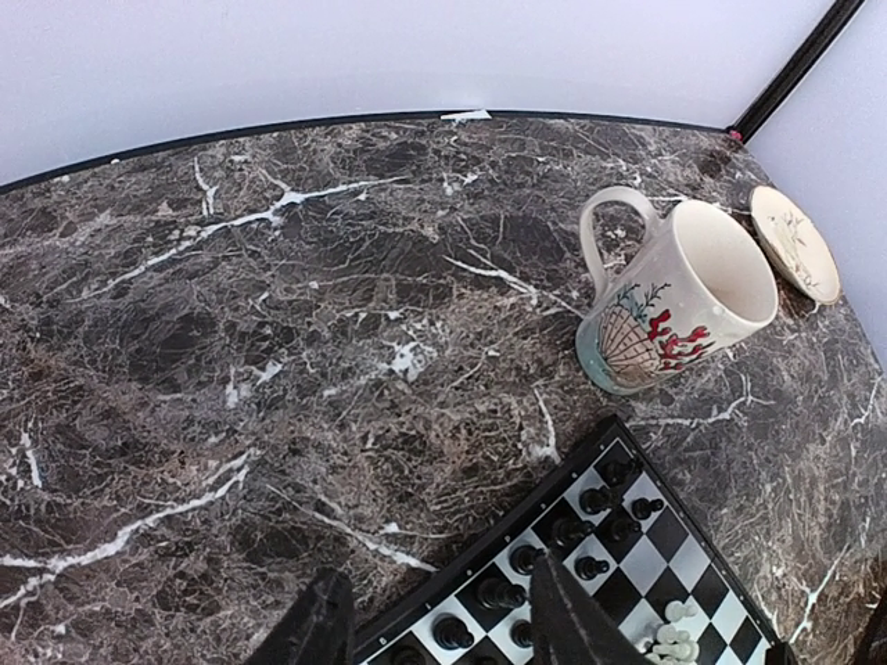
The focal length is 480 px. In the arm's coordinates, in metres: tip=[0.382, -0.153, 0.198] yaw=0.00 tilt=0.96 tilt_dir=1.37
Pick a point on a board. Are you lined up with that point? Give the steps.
Board: pixel (663, 561)
Spot straight below the gripper: (356, 580)
Gap right in the image ≈ 0.207 m
Gap up in the image ≈ 0.000 m
Image right, in the arm's axes = (cos(yaw), sin(yaw)) = (cos(0.00), sin(0.00)) = (1.000, 0.000)
Image up, in the arm's axes = (-sin(yaw), cos(yaw)) = (0.000, 1.000)
Move = gap right × image right + gap up × image up = 0.207 × (1.000, 0.000) + 0.000 × (0.000, 1.000) = (0.207, 0.000) m
Goal = tip + move = (0.382, -0.153) + (0.207, 0.000) = (0.589, -0.153) m
Length of the move = √(0.207² + 0.000²) = 0.207 m
Lined up (within 0.02 m)? 0.207 ≥ 0.02, so no
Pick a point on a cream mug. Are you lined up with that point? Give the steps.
Cream mug: pixel (697, 287)
Spot straight below the gripper: (356, 580)
Gap right in the image ≈ 0.161 m
Gap up in the image ≈ 0.137 m
Image right, in the arm's axes = (cos(yaw), sin(yaw)) = (cos(0.00), sin(0.00)) = (1.000, 0.000)
Image up, in the arm's axes = (-sin(yaw), cos(yaw)) = (0.000, 1.000)
Move = gap right × image right + gap up × image up = 0.161 × (1.000, 0.000) + 0.137 × (0.000, 1.000) = (0.161, 0.137) m
Goal = tip + move = (0.382, -0.153) + (0.161, 0.137) = (0.543, -0.016) m
Length of the move = √(0.161² + 0.137²) = 0.211 m
Lined up (within 0.02 m)? 0.211 ≥ 0.02, so no
